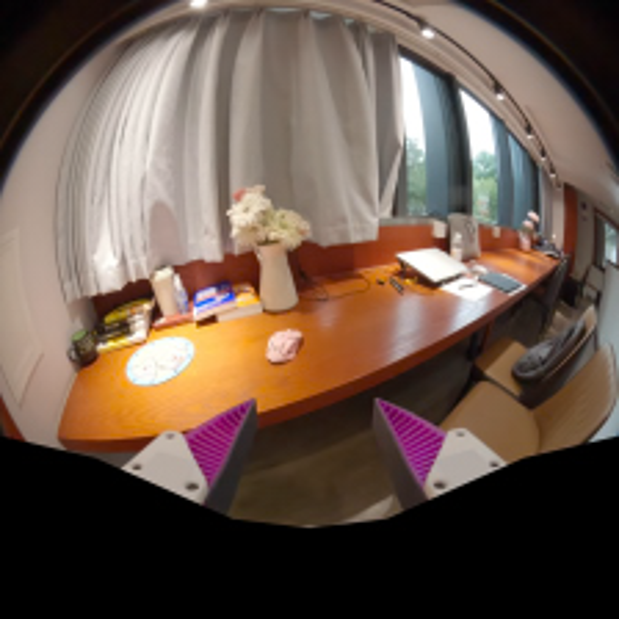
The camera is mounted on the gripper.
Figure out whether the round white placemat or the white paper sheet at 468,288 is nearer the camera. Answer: the round white placemat
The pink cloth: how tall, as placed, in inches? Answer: 1.4 inches
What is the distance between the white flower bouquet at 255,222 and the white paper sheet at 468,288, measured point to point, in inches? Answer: 34.7 inches
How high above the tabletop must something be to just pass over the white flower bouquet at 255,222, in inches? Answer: 14.4 inches
